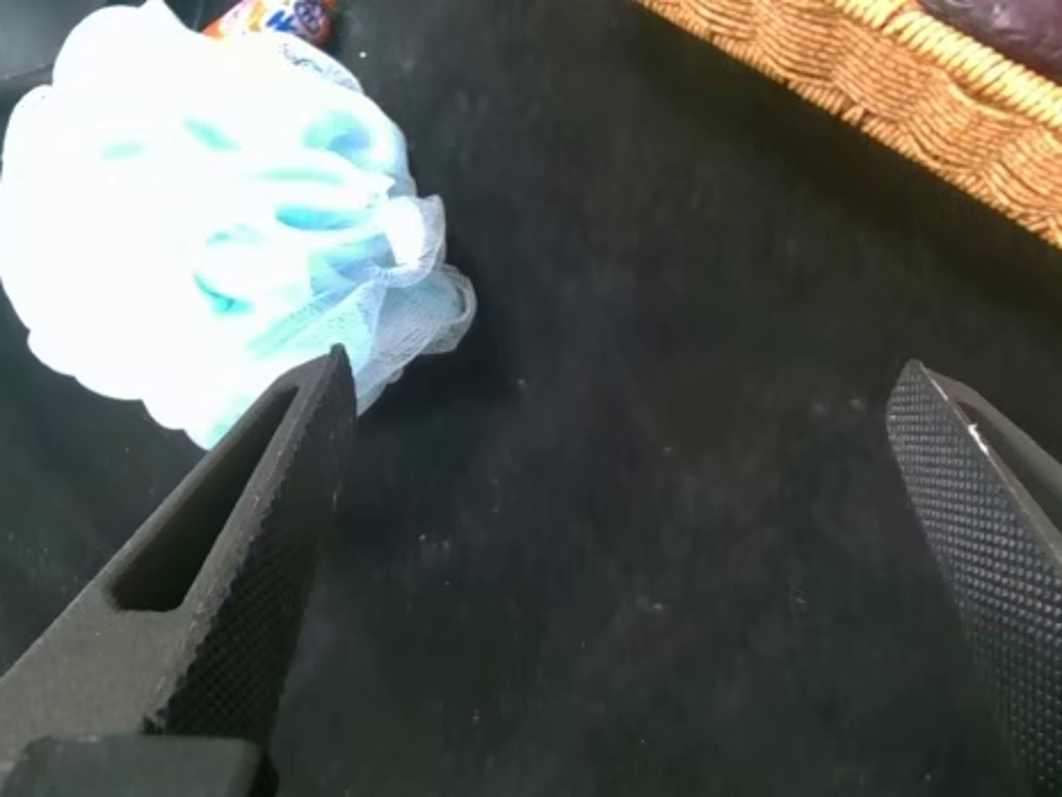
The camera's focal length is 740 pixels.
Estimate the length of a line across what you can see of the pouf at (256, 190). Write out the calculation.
True span ≈ 12.4 cm
Opposite edges: (145, 405), (326, 56)
Span in pixels = √((326 − 145)² + (405 − 56)²) = 393 px
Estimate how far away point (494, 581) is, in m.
0.281
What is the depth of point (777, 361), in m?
0.259
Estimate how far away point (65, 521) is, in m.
0.329
